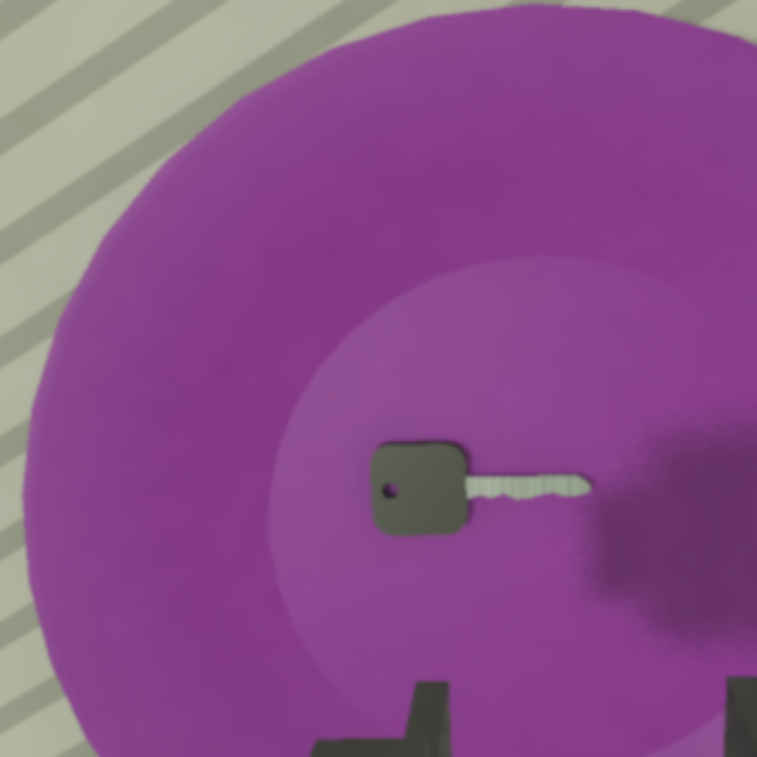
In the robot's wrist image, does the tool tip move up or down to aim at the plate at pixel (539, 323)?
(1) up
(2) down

1

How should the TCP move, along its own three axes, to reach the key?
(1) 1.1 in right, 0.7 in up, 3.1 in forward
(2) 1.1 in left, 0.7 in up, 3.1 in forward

2

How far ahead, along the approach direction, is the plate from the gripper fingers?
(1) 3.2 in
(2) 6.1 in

1

